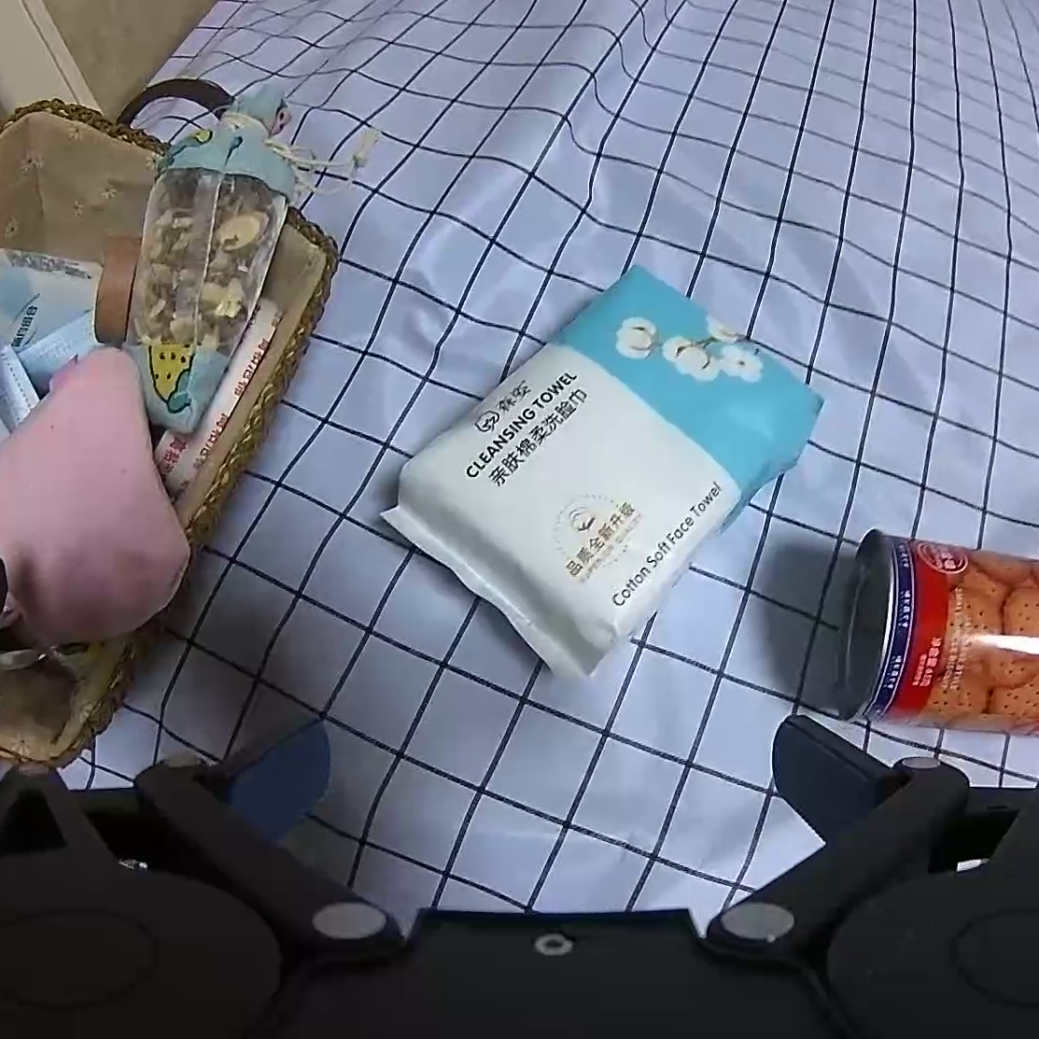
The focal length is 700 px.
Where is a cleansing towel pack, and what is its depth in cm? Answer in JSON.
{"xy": [596, 479], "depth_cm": 24.5}
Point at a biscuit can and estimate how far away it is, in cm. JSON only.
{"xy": [1026, 642], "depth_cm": 20.6}
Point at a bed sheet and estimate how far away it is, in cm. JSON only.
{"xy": [821, 171], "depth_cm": 33.4}
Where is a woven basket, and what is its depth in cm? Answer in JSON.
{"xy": [287, 334], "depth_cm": 23.6}
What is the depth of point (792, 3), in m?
0.384
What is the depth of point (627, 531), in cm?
24.1
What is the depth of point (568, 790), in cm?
26.2
